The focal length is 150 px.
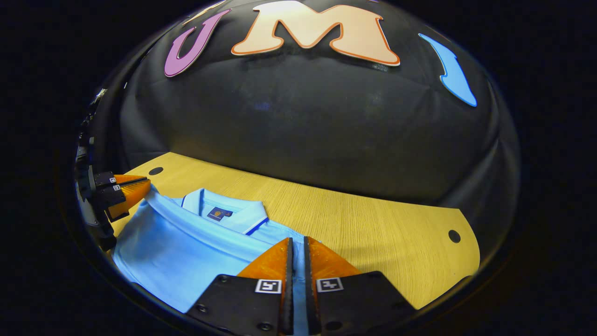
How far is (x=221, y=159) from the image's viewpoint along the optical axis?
0.39m

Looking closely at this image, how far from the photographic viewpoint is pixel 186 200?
0.23 m

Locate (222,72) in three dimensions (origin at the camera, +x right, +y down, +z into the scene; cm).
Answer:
(-18.3, -27.0, 23.6)

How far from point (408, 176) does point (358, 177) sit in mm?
134

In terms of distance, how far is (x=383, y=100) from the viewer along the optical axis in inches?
8.74

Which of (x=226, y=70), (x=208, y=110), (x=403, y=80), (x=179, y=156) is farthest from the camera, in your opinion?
(x=179, y=156)

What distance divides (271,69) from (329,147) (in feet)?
0.75

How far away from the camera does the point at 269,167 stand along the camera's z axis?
36.5cm

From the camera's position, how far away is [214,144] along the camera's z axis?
35.9cm

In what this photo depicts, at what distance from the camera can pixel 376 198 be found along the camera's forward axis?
34.0 cm

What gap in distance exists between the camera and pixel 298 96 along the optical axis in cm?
25.8

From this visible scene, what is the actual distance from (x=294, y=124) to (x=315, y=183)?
0.17 m

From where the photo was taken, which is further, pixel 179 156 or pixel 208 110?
pixel 179 156

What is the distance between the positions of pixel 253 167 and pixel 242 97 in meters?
0.20

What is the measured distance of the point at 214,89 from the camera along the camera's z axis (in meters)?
0.26

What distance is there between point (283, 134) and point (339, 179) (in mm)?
172

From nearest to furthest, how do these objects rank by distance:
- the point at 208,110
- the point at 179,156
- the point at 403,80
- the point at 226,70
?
the point at 403,80
the point at 226,70
the point at 208,110
the point at 179,156

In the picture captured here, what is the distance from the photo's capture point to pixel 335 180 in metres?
0.34

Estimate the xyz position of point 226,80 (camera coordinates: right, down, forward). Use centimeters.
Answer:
(-16.9, -24.5, 24.9)

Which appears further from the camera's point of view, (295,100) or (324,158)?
(324,158)

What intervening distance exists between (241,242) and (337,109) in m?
0.30

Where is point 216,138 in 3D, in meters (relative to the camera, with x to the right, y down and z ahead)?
(-0.224, -0.103, 0.347)

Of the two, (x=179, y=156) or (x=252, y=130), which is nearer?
(x=252, y=130)
